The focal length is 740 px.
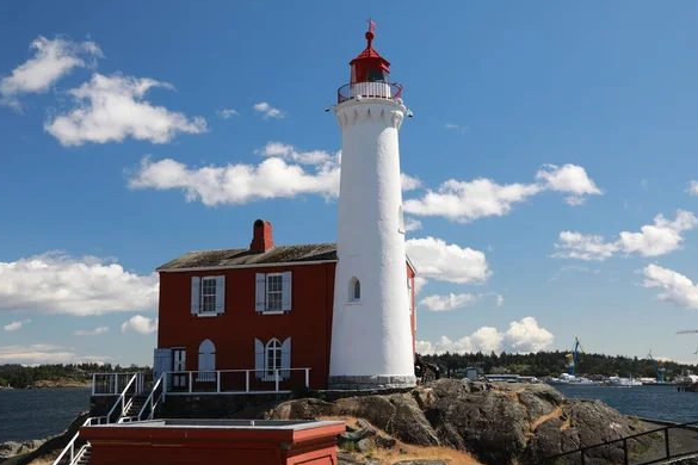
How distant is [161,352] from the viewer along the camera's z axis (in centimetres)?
3079

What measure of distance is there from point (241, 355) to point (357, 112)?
426 inches

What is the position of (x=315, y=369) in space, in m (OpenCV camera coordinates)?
(-1.31, 5.34, 28.97)

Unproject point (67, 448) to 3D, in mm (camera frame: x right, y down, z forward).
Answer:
(-8632, 6638, 22719)

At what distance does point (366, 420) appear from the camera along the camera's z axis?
25.4m

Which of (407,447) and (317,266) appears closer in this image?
(407,447)

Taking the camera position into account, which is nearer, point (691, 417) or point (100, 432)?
point (100, 432)

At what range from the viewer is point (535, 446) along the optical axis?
2424 centimetres

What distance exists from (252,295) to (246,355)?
246 centimetres

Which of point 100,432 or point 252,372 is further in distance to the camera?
point 252,372

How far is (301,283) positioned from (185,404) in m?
6.51

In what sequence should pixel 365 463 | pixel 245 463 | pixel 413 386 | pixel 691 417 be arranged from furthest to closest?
pixel 691 417 > pixel 413 386 > pixel 365 463 > pixel 245 463

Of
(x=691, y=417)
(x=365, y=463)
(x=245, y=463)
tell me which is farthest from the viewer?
(x=691, y=417)

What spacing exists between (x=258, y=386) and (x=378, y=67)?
44.5 ft

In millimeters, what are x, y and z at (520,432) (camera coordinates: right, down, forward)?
(5712, 6644, 24676)

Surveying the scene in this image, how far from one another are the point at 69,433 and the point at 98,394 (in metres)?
1.82

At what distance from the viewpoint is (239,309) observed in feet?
99.8

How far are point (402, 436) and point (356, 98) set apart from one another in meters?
12.9

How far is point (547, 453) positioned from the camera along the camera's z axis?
23976 millimetres

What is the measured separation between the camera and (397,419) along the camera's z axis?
82.7 feet

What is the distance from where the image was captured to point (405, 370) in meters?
28.1

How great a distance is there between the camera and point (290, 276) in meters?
29.8

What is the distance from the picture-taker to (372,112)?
28847 millimetres
